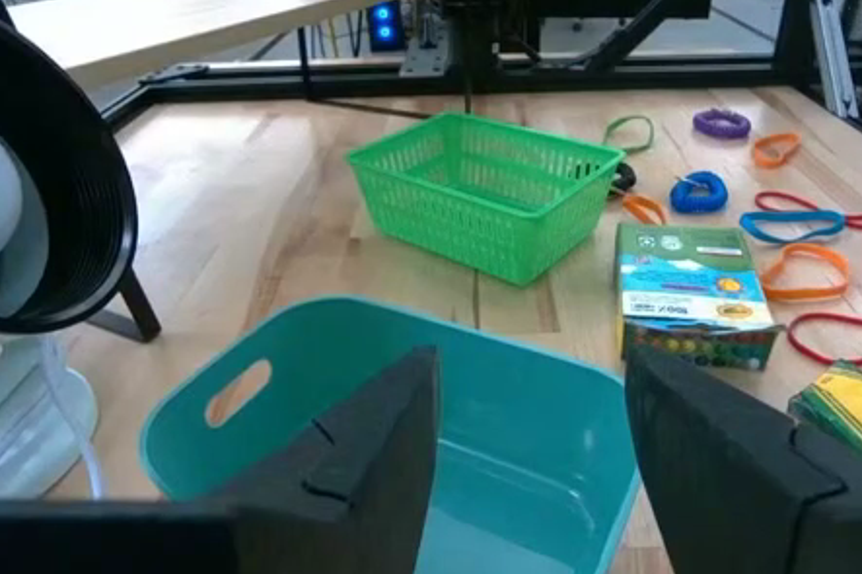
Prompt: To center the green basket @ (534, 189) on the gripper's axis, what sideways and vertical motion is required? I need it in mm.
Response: right 27, then down 52

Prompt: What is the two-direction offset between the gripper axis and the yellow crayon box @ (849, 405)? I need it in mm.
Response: right 140, then down 89

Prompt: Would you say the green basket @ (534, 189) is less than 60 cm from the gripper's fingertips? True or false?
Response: true

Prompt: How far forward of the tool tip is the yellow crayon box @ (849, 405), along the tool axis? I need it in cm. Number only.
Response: 12.3

